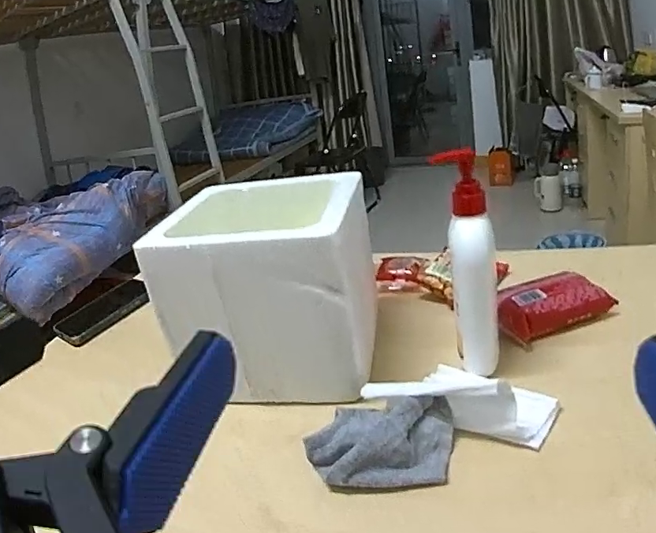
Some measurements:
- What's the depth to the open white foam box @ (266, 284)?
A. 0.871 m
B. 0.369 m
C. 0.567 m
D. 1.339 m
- B
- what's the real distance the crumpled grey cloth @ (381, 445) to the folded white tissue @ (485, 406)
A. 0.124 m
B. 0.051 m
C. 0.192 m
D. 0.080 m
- D
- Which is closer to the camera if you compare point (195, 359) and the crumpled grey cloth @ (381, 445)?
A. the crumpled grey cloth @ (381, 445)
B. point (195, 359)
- B
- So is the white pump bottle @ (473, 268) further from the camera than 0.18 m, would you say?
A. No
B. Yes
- B
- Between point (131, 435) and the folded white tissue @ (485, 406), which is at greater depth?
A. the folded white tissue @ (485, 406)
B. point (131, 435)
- A
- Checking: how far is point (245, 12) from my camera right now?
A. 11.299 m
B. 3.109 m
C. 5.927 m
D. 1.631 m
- B
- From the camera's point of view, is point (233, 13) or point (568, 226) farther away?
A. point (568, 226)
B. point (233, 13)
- B
